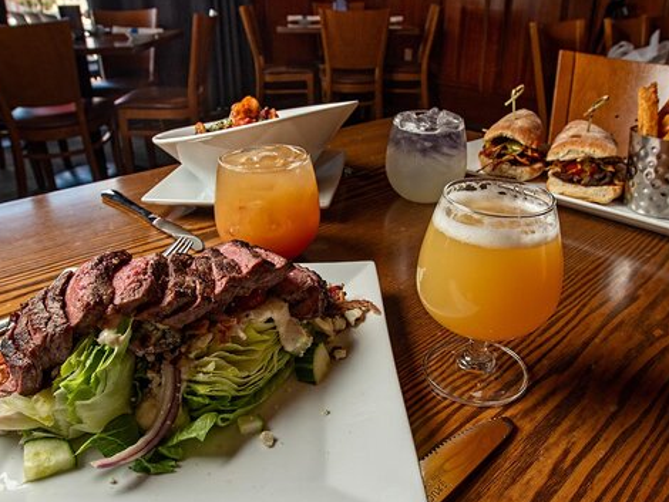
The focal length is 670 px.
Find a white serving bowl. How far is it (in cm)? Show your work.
Position in the image: (255, 134)
Edge pixels: (170, 154), (352, 113)
Span in the image = sqrt((352 - 170)^2 + (154 - 113)^2) = 187 px
Real span ≈ 18.0 cm
Distance = focal length * real span / span in the image = 670 * 18.0 / 187 = 64.5 cm
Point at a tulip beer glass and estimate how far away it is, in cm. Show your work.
Position in the image: (488, 285)
Edge pixels: (471, 404), (503, 179)
Span in the image = sqrt((503 - 471)^2 + (404 - 179)^2) = 227 px
Real span ≈ 13.9 cm
Distance = focal length * real span / span in the image = 670 * 13.9 / 227 = 41.0 cm
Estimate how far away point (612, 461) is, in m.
0.37
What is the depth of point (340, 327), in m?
0.44
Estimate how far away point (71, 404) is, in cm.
34.8
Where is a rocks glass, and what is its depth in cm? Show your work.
Position in the image: (268, 198)
Edge pixels: (229, 152), (306, 246)
Span in the image = sqrt((306 - 229)^2 + (246 - 152)^2) = 122 px
Real span ≈ 9.7 cm
Distance = focal length * real span / span in the image = 670 * 9.7 / 122 = 53.3 cm
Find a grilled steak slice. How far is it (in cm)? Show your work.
Position in the image: (37, 337)
Edge pixels: (16, 391), (64, 272)
Span in the image = sqrt((64 - 16)^2 + (391 - 272)^2) = 128 px
Real span ≈ 7.0 cm
Distance = focal length * real span / span in the image = 670 * 7.0 / 128 = 36.6 cm
